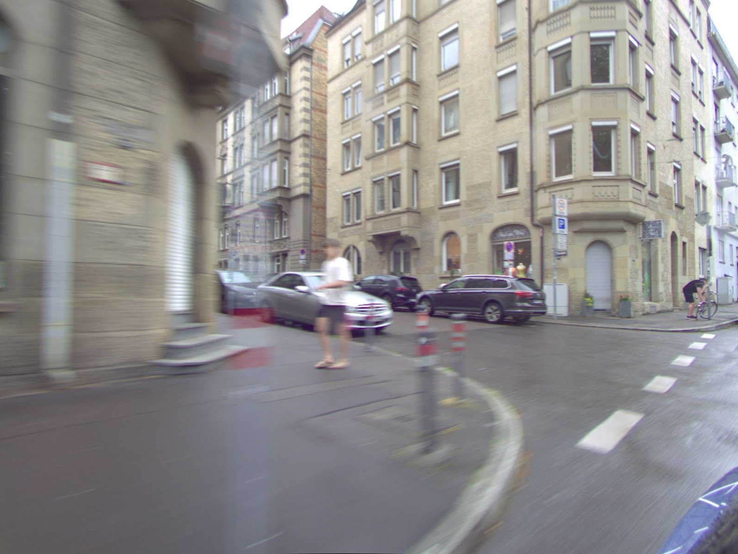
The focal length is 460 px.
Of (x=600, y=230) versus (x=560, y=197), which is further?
(x=600, y=230)

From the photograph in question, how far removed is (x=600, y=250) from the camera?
17.8 m

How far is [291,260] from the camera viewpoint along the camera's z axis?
33.2 meters

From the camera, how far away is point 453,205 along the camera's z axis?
863 inches

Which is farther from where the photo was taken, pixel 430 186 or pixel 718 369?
pixel 430 186

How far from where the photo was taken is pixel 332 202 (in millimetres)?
29465

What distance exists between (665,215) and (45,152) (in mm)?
22615

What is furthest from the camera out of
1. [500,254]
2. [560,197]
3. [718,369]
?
[500,254]

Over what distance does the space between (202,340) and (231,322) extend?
3620 mm

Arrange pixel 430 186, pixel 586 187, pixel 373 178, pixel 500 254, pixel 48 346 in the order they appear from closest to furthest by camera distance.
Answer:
pixel 48 346 → pixel 586 187 → pixel 500 254 → pixel 430 186 → pixel 373 178

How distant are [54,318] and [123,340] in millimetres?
779

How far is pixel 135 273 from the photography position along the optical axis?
212 inches

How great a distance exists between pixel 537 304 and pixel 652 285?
29.5 feet

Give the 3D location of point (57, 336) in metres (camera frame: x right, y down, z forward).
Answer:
(-3.30, 0.60, 4.70)

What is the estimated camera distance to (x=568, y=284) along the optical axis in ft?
57.4

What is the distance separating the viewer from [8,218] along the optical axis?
4.59 metres

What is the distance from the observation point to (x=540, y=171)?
1951 centimetres

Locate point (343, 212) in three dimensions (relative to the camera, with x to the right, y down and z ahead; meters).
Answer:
(-1.60, -3.89, 28.74)

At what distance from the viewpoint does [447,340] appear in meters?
9.71

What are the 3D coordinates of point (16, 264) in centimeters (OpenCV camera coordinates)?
(-369, -12, 461)

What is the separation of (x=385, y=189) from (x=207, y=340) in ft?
61.7

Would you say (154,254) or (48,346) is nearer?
(48,346)

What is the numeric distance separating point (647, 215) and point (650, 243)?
2.90 m
